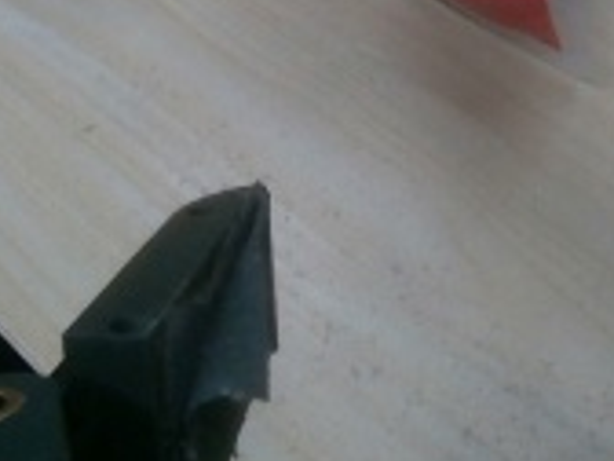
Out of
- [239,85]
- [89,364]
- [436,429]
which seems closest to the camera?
[89,364]

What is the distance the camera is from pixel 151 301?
74 millimetres

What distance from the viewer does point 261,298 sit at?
0.096 metres

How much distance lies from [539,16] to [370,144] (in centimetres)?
4.5

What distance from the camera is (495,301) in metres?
0.150

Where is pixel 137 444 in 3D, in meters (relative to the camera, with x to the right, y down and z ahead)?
(-0.014, 0.018, 0.070)

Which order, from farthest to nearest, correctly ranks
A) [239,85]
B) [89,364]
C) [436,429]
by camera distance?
[239,85] > [436,429] > [89,364]

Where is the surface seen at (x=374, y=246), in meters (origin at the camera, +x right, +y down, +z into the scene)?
(0.014, 0.003, 0.159)

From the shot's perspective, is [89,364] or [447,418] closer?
[89,364]

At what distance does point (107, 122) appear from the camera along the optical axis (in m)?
0.183

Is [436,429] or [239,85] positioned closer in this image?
[436,429]

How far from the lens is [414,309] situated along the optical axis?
151mm

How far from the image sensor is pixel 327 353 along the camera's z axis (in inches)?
5.88

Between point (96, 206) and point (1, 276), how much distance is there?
0.86 inches

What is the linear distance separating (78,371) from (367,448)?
0.080 m

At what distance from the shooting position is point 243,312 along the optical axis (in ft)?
0.294

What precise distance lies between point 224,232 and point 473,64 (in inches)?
4.33

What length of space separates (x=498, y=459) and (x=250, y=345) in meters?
0.064

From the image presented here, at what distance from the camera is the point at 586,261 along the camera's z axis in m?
0.151

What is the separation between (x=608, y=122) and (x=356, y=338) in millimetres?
74

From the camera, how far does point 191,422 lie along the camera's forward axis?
0.076m

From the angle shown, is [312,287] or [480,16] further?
[480,16]

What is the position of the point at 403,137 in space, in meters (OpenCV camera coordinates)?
(0.021, -0.020, 0.172)
